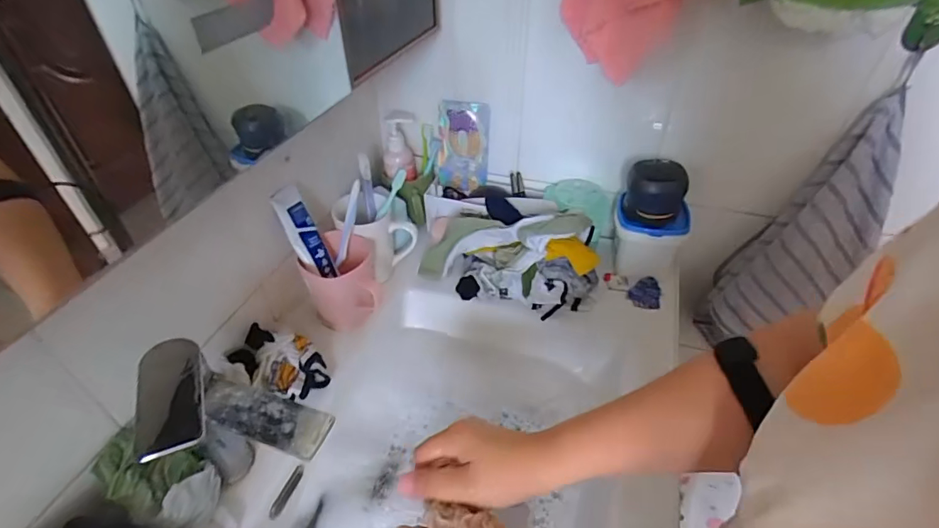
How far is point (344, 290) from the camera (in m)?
0.583
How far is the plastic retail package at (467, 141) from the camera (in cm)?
74.7
